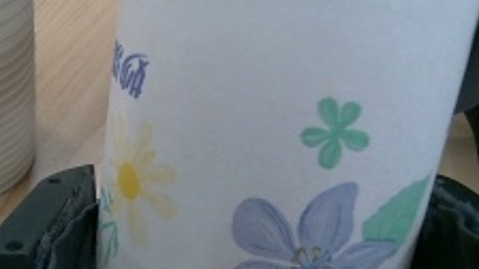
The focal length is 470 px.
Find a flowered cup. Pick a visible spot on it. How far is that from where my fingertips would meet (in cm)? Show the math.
Where the fingertips would meet: at (237, 200), depth ≈ 11.2 cm
Flowered cup: at (291, 48), depth ≈ 5.9 cm
Forward = object depth - fingertip depth = 5.9 - 11.2 = -5.3 cm
Right of the fingertips ≈ 0.2 cm
Down from the fingertips ≈ -2.0 cm
Straight-line distance = √(forward² + right² + down²) = √((-5.3)² + 0.2² + (-2.0)²) = 5.7 cm
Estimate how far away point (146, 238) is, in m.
0.076
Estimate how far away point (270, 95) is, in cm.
6.2
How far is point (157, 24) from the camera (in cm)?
6.4
